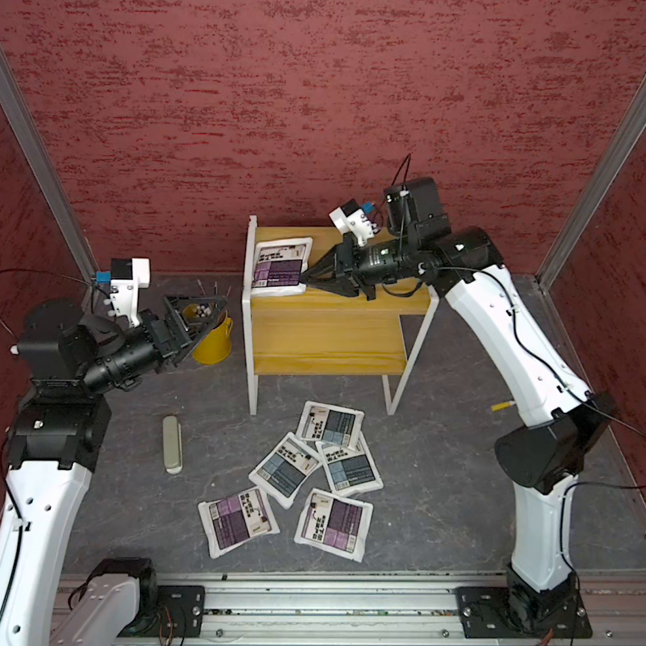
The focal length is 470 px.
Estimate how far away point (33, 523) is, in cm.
42.6
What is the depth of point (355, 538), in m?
0.820
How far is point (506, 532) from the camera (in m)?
0.842
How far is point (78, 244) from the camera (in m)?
1.169
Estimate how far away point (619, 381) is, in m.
1.003
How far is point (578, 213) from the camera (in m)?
1.093
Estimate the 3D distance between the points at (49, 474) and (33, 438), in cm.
4.3
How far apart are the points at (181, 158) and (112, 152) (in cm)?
14.5
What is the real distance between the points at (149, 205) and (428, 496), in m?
0.866
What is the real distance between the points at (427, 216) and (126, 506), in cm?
72.1
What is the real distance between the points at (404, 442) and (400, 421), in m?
0.047
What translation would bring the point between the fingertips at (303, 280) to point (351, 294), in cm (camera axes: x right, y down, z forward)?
6.9, 2.3, -3.6
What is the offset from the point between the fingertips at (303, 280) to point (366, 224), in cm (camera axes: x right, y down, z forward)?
9.5, -8.2, -1.9
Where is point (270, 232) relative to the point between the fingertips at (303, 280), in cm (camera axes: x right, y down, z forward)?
-5.7, -9.7, 11.9
